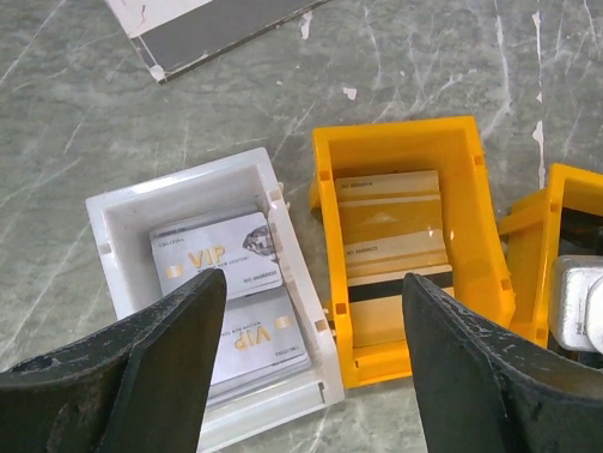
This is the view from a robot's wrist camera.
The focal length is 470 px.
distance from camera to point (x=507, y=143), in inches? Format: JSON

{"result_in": 16.4}

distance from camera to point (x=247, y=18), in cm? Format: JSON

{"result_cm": 41.5}

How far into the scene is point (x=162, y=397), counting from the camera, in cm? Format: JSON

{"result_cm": 9.5}

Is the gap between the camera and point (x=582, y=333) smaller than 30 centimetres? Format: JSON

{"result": true}

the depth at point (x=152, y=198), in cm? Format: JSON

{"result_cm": 30.8}

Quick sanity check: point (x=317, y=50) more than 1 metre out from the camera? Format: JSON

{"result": false}

